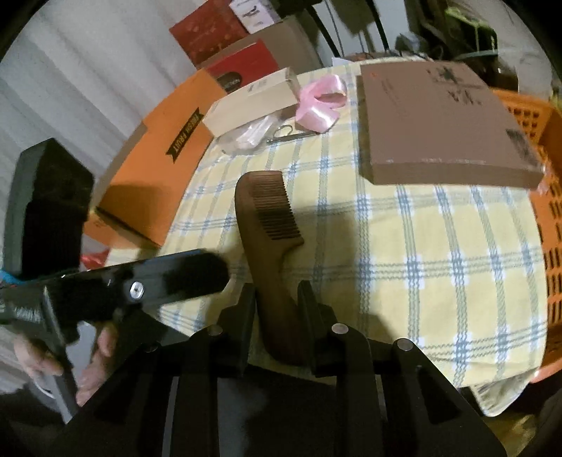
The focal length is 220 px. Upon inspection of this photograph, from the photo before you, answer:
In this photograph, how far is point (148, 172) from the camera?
0.201 m

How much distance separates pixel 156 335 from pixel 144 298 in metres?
0.143

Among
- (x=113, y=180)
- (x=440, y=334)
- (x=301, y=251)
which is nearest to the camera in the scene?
(x=440, y=334)

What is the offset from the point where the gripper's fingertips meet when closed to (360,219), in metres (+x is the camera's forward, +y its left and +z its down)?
(0.004, -0.054, -0.046)

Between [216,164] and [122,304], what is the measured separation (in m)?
0.225

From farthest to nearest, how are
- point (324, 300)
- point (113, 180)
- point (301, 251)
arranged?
point (113, 180)
point (301, 251)
point (324, 300)

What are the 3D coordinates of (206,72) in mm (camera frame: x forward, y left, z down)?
(275, 115, -267)

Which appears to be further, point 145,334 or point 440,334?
point 145,334

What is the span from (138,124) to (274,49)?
0.467m

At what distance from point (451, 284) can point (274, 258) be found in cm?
10.9

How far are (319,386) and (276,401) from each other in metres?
0.030

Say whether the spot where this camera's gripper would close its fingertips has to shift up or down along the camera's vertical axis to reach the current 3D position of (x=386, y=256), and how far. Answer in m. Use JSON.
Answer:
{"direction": "up", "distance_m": 0.023}

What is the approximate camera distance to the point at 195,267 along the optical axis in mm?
81

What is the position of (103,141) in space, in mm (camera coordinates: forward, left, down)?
(400, 456, -242)

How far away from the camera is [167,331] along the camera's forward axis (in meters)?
0.165

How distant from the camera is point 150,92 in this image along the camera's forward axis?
445mm

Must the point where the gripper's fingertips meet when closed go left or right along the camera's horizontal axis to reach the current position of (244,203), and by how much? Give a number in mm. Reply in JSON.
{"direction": "left", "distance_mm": 25}

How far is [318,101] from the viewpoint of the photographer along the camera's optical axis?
0.201 meters

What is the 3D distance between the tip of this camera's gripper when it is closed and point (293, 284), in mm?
12

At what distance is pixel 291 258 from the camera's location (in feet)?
0.468

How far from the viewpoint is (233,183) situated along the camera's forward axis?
0.217 meters

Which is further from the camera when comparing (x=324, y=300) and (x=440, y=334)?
(x=324, y=300)

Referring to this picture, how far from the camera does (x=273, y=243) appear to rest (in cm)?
14.2

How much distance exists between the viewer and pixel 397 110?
0.436 feet

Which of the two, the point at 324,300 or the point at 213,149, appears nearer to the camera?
the point at 324,300

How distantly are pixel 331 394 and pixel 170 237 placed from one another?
0.716ft

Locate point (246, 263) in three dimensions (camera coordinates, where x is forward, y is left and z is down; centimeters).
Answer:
(15.8, 2.1, 2.3)
